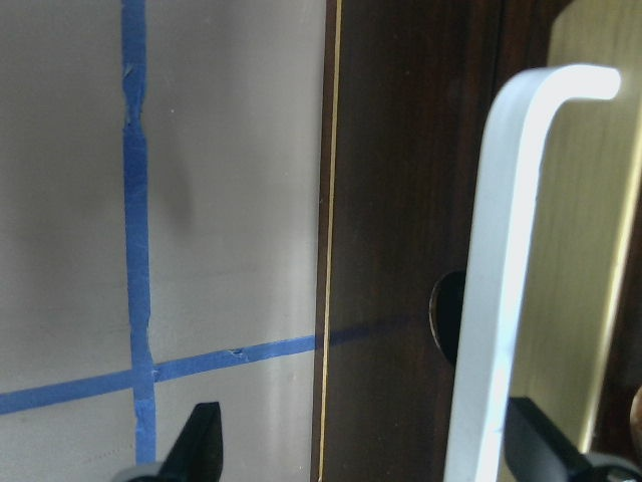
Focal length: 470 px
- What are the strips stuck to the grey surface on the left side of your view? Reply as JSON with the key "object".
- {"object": "blue tape"}
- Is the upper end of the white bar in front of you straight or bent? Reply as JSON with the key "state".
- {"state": "bent"}
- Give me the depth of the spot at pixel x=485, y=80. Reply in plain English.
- Estimated at 0.163 m.
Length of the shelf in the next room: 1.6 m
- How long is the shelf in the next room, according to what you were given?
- The shelf in the next room is 1.6 m long.
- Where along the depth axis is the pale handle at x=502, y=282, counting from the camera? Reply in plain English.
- It's roughly 0.112 m from the lens.
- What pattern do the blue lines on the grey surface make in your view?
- The blue lines cross each other, one running up and down and the other running across.
